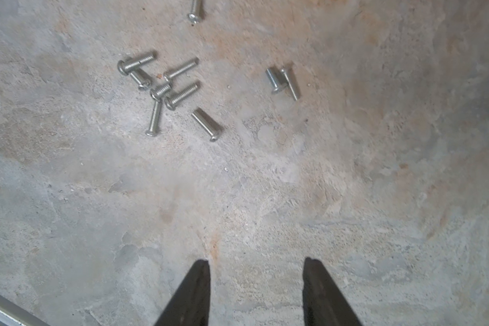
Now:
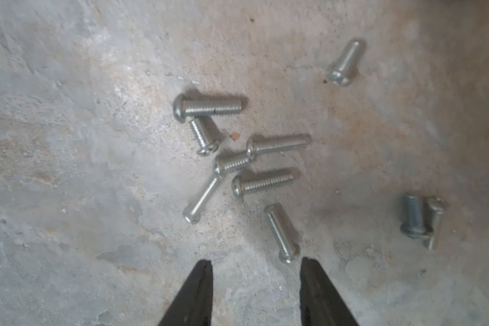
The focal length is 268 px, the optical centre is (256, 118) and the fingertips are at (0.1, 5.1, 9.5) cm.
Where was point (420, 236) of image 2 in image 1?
[280, 90]
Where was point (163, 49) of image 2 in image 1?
[106, 42]
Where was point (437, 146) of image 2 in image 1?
[269, 36]
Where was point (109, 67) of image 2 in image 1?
[83, 63]
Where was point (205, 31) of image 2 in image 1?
[123, 24]
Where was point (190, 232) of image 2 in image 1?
[157, 149]
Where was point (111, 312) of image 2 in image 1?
[129, 232]
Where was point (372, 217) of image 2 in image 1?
[256, 95]
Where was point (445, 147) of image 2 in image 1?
[274, 35]
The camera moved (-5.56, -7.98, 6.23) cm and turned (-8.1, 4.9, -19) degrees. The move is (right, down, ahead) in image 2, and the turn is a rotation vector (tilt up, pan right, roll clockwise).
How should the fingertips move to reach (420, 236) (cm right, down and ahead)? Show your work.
Same point in image 1: (280, 90)
Lens distortion: small
With the camera's turn undone = (280, 90) rotated by (8.1, -4.9, 19) degrees = (272, 58)
Disparity in y = 58 - 236 = -178 px
Pixels from centre = 58 - 118 = -60 px
Depth = (focal length * move down - pixels from centre * move ahead) / disparity = (268 * (-7.98) - (-60) * 6.23) / (-178) = (-2138.64 - (-373.8)) / (-178) = -1764.84 / (-178) = 9.9 cm
Right of the camera ~ 6.1 cm
Down from the camera ~ 4.1 cm
From the fingertips = (right, down, depth) - fingertips = (6.1, 4.1, 9.9) - (0.1, 5.1, 9.5) = (6.0, -1.0, 0.4) cm
Between the fingers? no
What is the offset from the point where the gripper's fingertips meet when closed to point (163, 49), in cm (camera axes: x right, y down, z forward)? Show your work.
Same point in image 1: (106, 42)
Lens distortion: small
With the camera's turn undone = (106, 42) rotated by (8.1, -4.9, 19) degrees = (107, -61)
Disparity in y = -61 - 49 = -110 px
Pixels from centre = -61 - 118 = -179 px
Depth = (focal length * move down - pixels from centre * move ahead) / disparity = (268 * (-7.98) - (-179) * 6.23) / (-110) = (-2138.64 - (-1115.17)) / (-110) = -1023.47 / (-110) = 9.3 cm
Right of the camera ~ -3.2 cm
Down from the camera ~ -2.2 cm
From the fingertips = (right, down, depth) - fingertips = (-3.2, -2.2, 9.3) - (0.1, 5.1, 9.5) = (-3.3, -7.3, -0.2) cm
Between the fingers? no
